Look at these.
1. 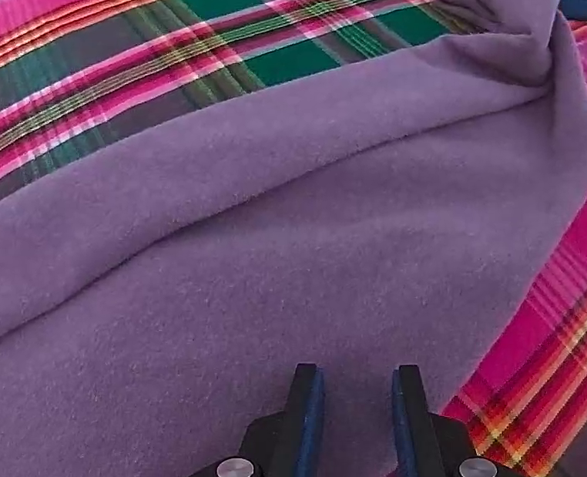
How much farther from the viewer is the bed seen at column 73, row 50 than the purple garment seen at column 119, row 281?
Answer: Something like 0.063 metres.
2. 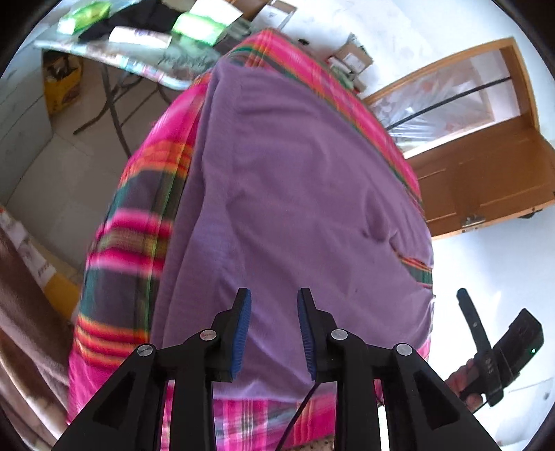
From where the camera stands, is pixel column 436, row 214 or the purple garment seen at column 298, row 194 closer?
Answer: Closer: the purple garment seen at column 298, row 194
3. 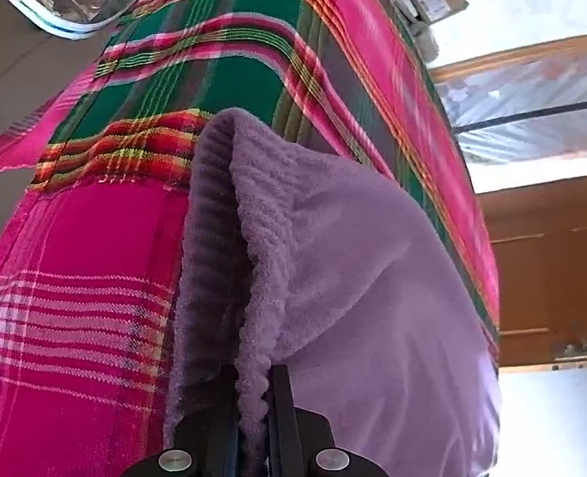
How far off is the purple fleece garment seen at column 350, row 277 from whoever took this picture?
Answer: The depth is 0.160 metres.
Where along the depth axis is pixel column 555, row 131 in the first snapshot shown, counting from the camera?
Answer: Depth: 0.187 metres.
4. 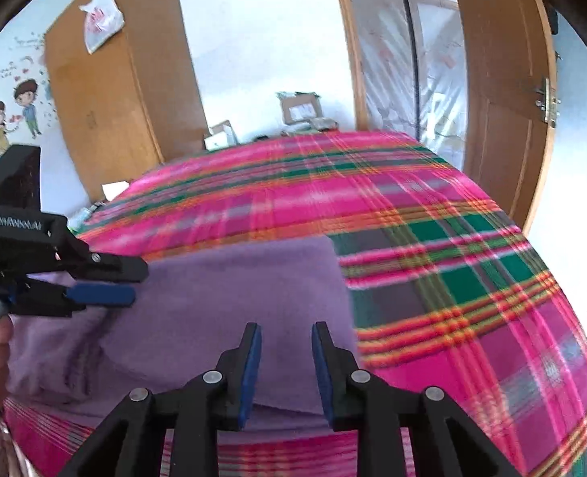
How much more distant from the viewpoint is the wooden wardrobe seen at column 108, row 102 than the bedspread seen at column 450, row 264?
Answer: Around 0.696 metres, I think.
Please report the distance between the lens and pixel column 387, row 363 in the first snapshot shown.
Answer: It's roughly 0.131 metres from the lens.
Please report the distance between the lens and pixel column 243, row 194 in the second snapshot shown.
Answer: The camera is 0.166 metres from pixel column 243, row 194 in the second snapshot shown.
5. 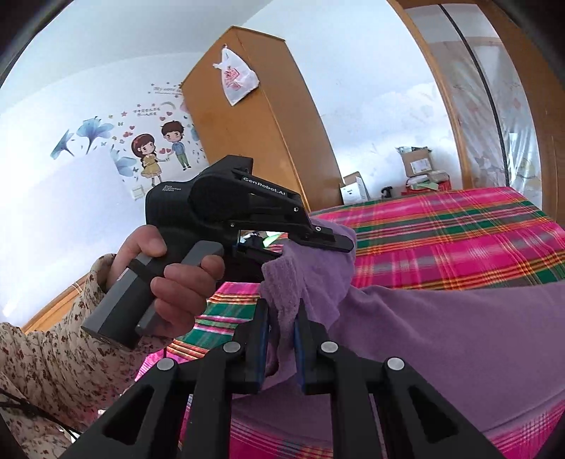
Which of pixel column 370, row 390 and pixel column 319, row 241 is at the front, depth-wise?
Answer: Pixel column 370, row 390 sits closer.
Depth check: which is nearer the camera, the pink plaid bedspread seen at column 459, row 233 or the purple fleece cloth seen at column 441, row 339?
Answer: The purple fleece cloth is nearer the lens.
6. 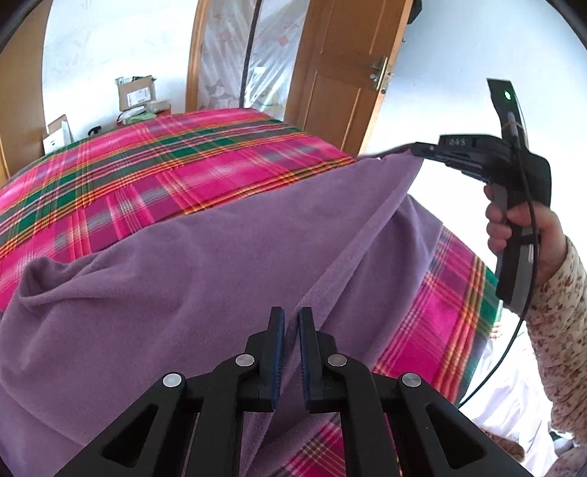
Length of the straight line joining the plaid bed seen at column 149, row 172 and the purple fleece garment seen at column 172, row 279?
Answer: 0.221 metres or so.
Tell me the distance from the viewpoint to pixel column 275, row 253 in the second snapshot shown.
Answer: About 0.168 metres from the camera.
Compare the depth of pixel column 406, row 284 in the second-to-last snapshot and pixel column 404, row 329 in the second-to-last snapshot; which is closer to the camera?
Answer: Pixel column 404, row 329 in the second-to-last snapshot is nearer the lens.
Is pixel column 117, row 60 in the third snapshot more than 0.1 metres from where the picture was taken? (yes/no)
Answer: Yes.
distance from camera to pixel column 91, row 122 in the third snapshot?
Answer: About 0.147 metres.
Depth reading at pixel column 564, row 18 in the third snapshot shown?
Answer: The camera is 1.041 metres from pixel column 564, row 18 in the third snapshot shown.
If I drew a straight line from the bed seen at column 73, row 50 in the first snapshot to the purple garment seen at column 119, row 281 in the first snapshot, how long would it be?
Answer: Around 0.132 metres.
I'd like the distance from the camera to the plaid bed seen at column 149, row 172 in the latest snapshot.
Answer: About 0.285 metres from the camera.
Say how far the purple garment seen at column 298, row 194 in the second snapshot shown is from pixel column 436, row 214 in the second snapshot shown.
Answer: Approximately 1.447 metres.
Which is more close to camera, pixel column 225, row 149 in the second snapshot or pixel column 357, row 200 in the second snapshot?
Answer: Closer: pixel column 225, row 149 in the second snapshot
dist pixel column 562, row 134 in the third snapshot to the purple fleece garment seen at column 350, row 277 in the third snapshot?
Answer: They're about 1.999 metres apart.
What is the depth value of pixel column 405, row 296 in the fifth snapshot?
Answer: About 0.224 metres.
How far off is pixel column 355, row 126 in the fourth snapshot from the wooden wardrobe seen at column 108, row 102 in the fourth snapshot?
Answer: Close to 1.409 metres.
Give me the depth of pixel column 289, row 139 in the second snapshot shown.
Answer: The depth is 0.207 metres.
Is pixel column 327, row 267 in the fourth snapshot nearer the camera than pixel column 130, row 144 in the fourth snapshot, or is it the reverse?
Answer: Pretty sure it's pixel column 327, row 267 in the fourth snapshot.
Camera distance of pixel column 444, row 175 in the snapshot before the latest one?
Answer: The depth is 0.955 metres.
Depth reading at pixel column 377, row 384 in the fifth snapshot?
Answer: It's 0.062 metres away.
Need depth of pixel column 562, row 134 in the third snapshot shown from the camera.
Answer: Looks like 1.640 metres.
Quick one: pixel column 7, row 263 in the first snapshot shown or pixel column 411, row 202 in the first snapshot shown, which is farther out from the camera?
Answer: Pixel column 411, row 202 in the first snapshot shown is the more distant one.
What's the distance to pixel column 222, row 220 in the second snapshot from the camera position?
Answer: About 0.142 metres from the camera.
